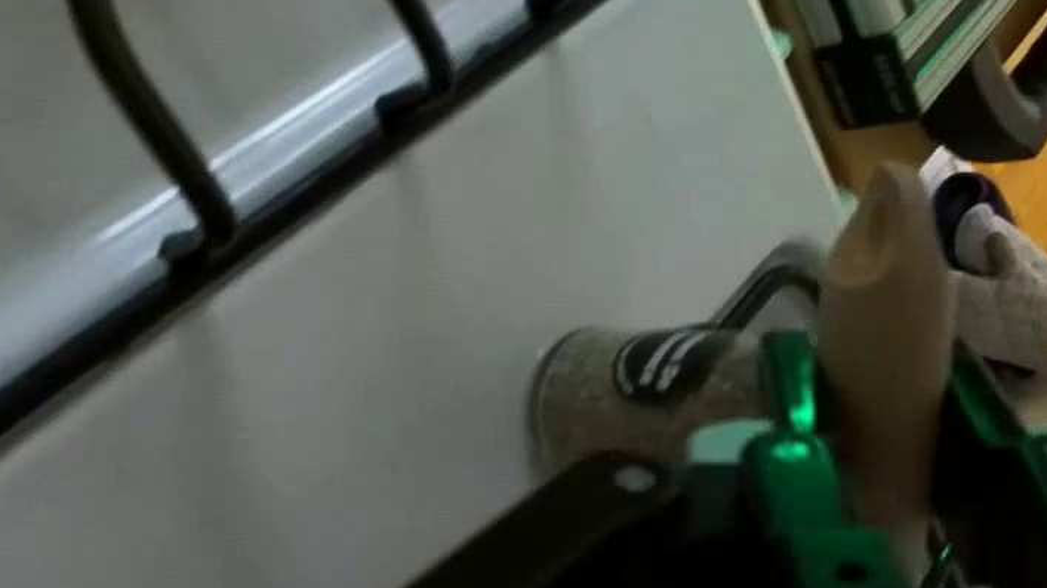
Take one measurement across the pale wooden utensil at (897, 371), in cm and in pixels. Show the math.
True span ≈ 1.7 cm
Edge pixels: (822, 364), (948, 376)
Span in the image = √((948 − 822)² + (376 − 364)²) = 127 px
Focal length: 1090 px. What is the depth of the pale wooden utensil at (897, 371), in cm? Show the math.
Distance from the camera = focal length × true span / span in the image = 1090 × 1.7 / 127 = 14.6 cm
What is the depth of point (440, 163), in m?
0.259
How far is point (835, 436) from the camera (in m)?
0.150
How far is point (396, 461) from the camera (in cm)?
24.9
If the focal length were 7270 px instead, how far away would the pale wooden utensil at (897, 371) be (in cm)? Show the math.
Distance from the camera = focal length × true span / span in the image = 7270 × 1.7 / 127 = 97.3 cm
